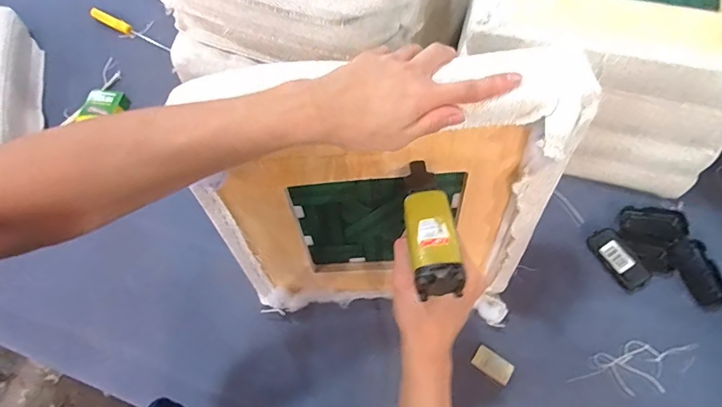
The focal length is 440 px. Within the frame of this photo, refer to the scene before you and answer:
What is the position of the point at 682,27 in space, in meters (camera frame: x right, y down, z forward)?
(0.430, -0.235, 0.591)

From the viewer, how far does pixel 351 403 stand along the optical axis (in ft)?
2.266

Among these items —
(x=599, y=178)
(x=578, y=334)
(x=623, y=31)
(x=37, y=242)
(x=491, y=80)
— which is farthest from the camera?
(x=599, y=178)

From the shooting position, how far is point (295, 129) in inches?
13.59

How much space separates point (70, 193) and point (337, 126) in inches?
7.69

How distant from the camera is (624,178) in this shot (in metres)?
0.810

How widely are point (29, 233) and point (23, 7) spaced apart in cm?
115.5

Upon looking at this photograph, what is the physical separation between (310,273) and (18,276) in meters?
0.463

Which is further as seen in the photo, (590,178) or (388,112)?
(590,178)

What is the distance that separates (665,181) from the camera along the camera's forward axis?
791 millimetres

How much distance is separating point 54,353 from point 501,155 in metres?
0.764

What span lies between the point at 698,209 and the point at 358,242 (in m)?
0.665

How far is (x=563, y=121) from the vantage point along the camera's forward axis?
38.2cm

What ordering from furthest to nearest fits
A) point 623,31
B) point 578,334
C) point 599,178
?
point 599,178
point 578,334
point 623,31

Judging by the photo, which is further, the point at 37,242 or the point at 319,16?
the point at 319,16

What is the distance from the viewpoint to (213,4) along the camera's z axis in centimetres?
76.3

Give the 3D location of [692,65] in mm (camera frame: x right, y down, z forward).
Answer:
(425, -177, 566)

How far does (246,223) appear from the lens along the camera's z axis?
549mm

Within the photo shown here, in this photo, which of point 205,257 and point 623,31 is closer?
point 623,31

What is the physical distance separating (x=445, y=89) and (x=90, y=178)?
28.3 cm

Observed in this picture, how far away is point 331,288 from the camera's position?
715mm

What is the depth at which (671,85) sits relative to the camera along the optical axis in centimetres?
60.4

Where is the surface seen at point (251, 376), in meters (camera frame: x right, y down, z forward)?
(-0.177, 0.281, 0.722)
